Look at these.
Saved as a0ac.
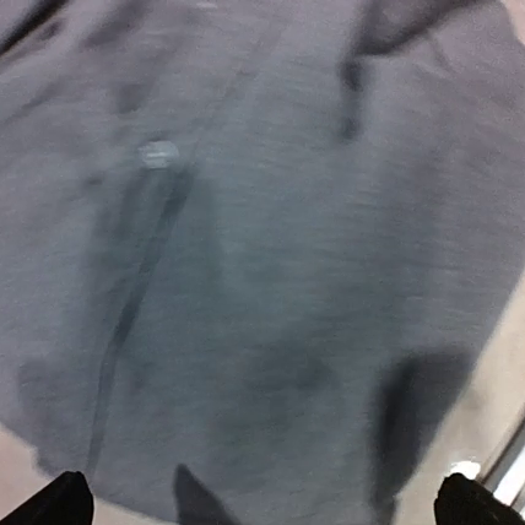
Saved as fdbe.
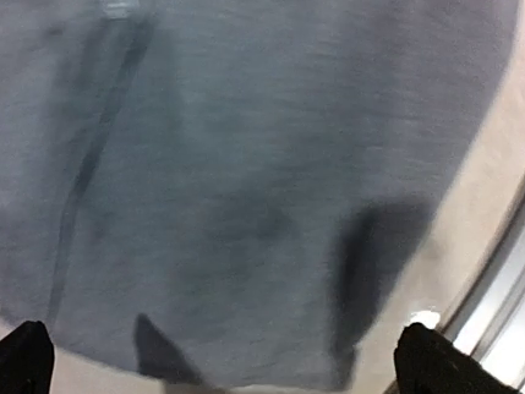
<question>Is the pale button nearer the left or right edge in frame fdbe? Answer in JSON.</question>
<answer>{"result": "left"}</answer>
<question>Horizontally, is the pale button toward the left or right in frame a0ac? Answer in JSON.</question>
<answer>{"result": "left"}</answer>
